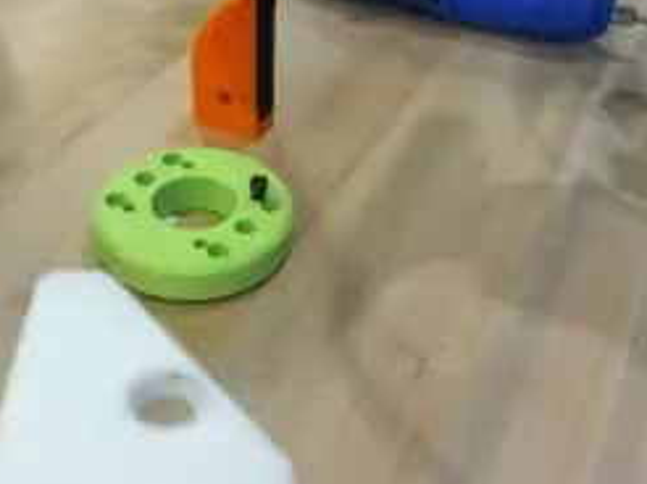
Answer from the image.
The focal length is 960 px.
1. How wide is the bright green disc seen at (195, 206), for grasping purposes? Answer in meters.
about 0.086 m
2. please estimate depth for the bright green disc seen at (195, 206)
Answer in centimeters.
about 44.4 cm
